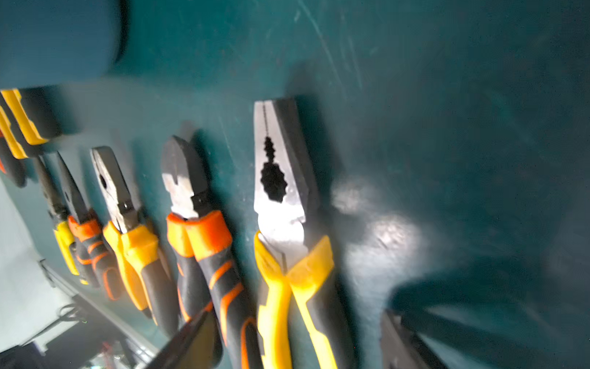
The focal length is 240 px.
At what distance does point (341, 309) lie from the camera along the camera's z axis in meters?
0.102

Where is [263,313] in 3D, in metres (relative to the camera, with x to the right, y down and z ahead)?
(-0.015, 0.059, 0.118)

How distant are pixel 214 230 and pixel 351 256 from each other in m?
0.070

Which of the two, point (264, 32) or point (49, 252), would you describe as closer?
point (264, 32)

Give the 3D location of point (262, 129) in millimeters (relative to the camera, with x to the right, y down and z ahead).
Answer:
(-11, -17, 81)

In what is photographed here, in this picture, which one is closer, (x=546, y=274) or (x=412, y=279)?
(x=546, y=274)

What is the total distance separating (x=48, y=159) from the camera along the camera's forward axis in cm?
27.5

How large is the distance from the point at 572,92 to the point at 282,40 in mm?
79

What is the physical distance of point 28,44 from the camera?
0.098 m

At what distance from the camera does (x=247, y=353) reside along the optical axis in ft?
0.464

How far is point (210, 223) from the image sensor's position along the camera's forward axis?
12.4 cm

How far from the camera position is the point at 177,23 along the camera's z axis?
111 mm

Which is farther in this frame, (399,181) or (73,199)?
(73,199)

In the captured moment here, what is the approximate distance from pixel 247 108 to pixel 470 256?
9.5cm

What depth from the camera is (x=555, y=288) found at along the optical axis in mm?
69

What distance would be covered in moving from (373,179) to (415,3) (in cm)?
4.8

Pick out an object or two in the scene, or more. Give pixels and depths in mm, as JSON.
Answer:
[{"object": "yellow pliers", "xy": [284, 204], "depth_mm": 85}]

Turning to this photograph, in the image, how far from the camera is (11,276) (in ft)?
1.715
